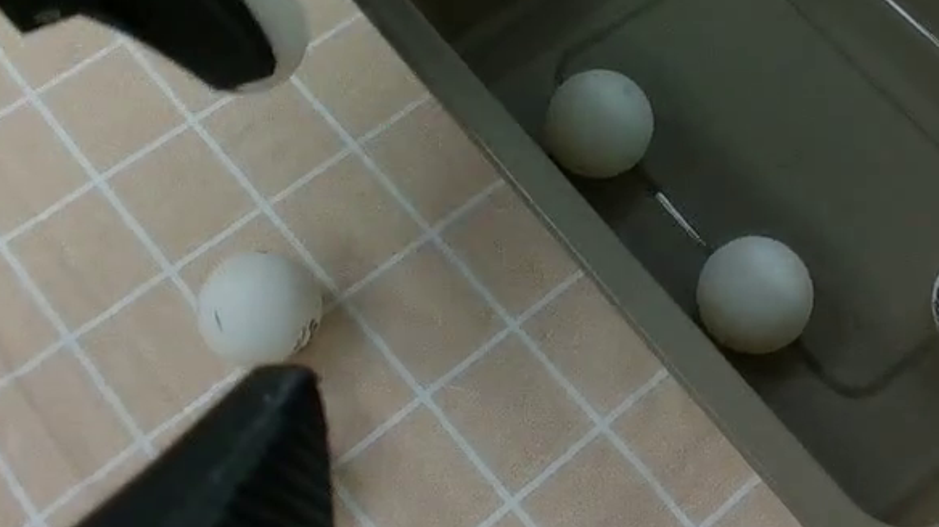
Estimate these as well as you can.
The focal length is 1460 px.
Question: check: width of the ball @ 750,286 < 9 cm? Answer yes or no.
Answer: Yes.

